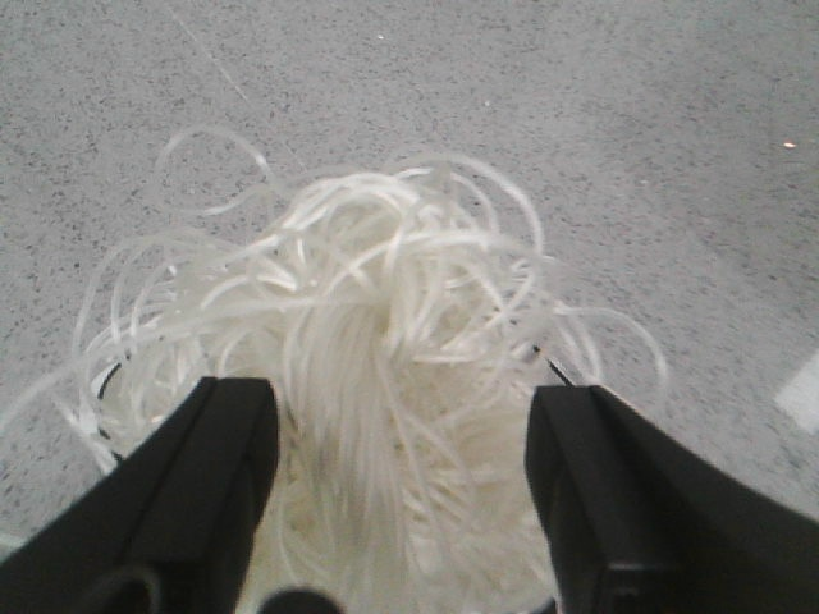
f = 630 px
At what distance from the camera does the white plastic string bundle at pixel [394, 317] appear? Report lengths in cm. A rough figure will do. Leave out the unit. 14
